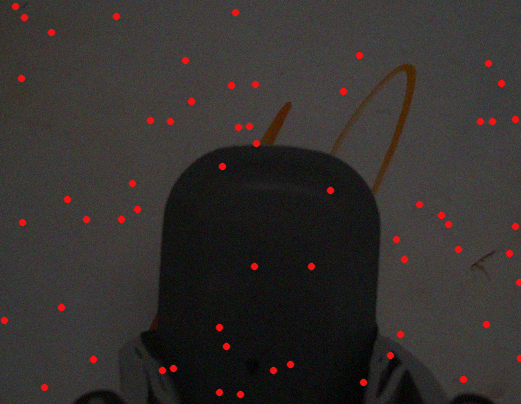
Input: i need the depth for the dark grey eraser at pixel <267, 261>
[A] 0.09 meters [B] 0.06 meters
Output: [A] 0.09 meters
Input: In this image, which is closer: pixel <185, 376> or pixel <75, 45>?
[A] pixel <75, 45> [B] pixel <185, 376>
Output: [B] pixel <185, 376>
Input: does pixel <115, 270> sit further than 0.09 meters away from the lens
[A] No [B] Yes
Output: [B] Yes
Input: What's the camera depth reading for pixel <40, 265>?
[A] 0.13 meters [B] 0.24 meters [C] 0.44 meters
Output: [A] 0.13 meters
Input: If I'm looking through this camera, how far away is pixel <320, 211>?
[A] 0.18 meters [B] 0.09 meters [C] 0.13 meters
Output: [B] 0.09 meters
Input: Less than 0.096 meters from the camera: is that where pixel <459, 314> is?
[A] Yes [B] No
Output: [B] No
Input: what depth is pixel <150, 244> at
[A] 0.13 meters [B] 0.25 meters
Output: [A] 0.13 meters
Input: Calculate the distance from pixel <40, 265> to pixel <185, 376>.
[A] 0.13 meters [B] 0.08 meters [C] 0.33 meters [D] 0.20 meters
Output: [B] 0.08 meters
